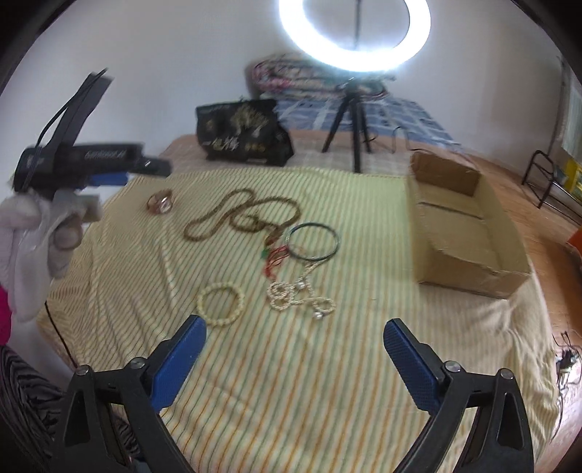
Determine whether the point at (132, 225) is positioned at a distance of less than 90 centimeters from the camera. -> Yes.
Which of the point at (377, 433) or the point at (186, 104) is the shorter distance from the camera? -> The point at (377, 433).
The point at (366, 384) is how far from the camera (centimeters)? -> 17.7 centimeters.
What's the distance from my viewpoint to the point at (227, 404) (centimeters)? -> 17.2 centimeters.
